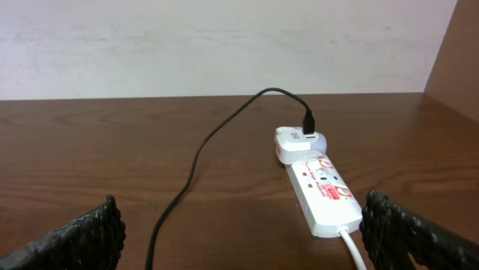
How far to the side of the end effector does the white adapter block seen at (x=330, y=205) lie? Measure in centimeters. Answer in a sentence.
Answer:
Lining my fingers up with the white adapter block seen at (x=330, y=205) takes a sideways move of 10.5 cm to the right.
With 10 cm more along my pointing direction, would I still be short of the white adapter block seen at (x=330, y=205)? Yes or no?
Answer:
yes
